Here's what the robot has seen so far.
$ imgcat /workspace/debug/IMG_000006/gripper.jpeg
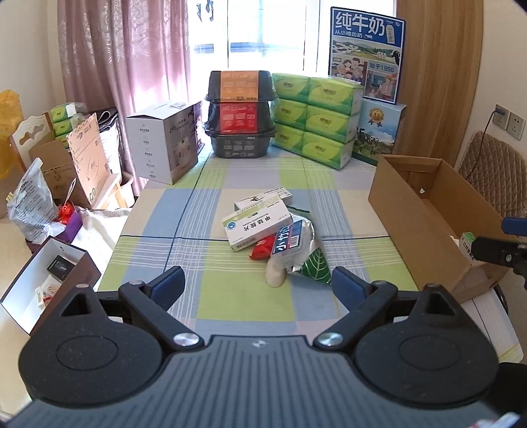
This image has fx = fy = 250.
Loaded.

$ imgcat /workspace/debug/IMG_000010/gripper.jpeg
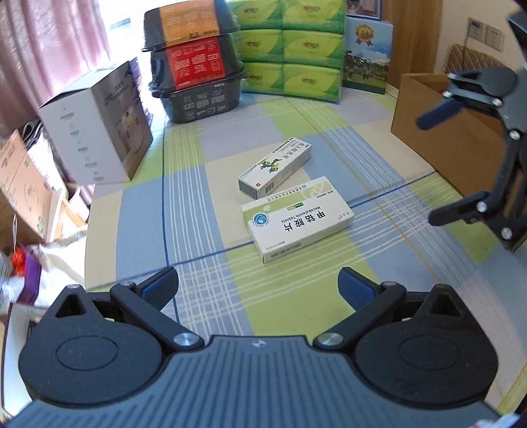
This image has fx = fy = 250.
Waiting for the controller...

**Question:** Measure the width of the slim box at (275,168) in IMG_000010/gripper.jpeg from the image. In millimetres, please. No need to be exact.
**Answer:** 43 mm

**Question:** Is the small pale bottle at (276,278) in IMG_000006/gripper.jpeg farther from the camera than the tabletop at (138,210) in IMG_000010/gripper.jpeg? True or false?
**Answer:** True

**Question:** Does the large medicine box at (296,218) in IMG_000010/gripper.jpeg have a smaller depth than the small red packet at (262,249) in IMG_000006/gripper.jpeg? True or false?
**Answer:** True

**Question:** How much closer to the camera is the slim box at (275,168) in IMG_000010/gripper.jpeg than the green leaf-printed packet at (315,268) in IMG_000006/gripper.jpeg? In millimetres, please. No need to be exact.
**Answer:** 50 mm

